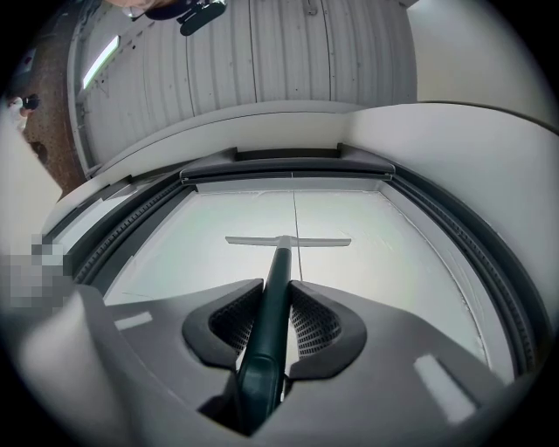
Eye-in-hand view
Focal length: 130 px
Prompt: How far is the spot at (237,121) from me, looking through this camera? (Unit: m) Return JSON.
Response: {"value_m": 0.910}

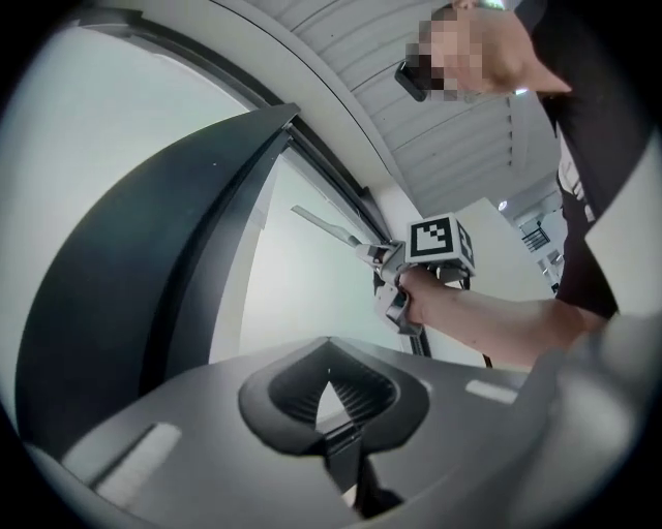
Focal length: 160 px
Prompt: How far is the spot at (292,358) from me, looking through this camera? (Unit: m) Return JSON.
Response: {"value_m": 0.076}

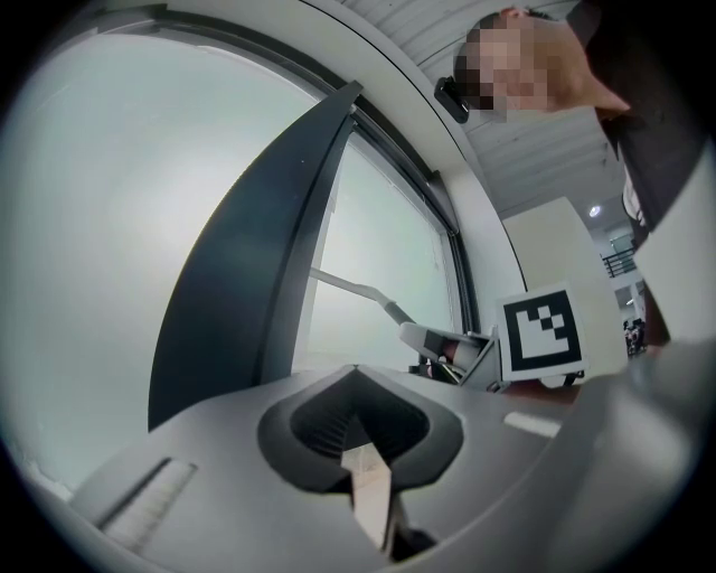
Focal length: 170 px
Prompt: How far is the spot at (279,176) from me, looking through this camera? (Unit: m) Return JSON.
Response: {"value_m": 0.163}

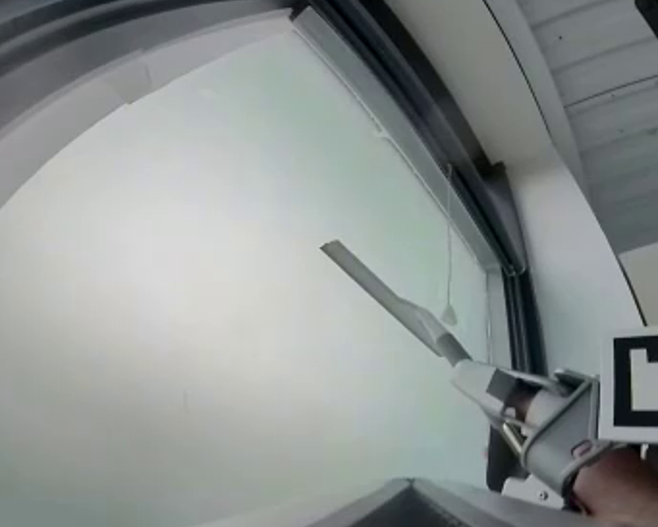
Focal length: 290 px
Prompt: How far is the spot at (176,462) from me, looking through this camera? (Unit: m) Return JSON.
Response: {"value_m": 0.152}

